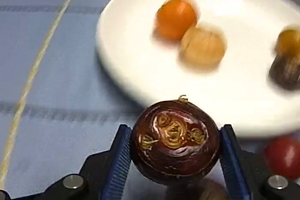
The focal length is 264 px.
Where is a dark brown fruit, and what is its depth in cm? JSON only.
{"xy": [175, 147], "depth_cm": 10.8}
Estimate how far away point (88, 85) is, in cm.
23.8
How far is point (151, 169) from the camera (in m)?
0.11
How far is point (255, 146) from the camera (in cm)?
20.8
